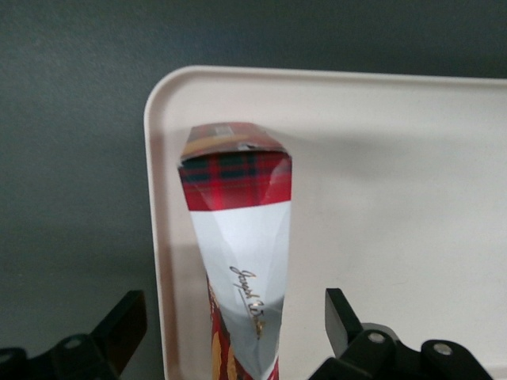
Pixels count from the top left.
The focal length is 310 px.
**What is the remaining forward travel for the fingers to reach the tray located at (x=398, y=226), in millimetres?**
77 millimetres

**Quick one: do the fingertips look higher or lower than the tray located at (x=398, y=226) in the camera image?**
lower

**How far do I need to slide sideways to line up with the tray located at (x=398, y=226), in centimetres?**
12.4 centimetres right

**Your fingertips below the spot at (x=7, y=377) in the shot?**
no

